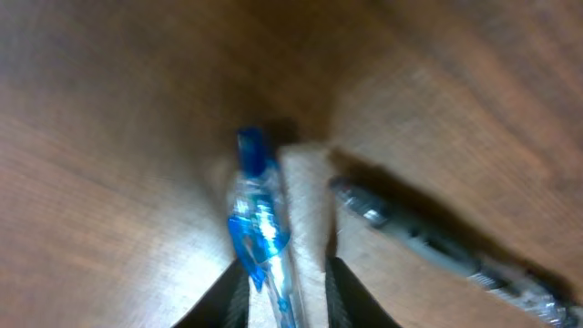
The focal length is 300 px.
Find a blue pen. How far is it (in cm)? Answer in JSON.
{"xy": [258, 218], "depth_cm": 8.2}
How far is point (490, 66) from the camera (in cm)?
7.0
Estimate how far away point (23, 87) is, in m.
0.063
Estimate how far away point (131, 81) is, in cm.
6.4
